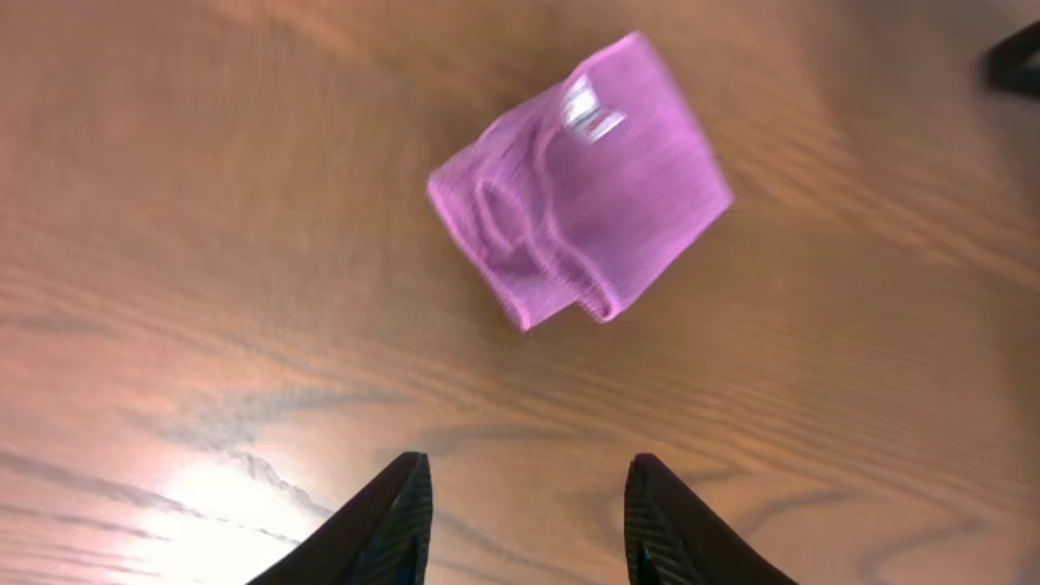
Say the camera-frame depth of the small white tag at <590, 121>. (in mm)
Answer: 286
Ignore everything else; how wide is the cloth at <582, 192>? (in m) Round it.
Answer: 0.16
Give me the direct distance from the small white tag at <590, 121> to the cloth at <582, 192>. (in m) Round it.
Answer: 0.04
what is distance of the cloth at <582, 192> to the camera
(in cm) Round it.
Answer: 29
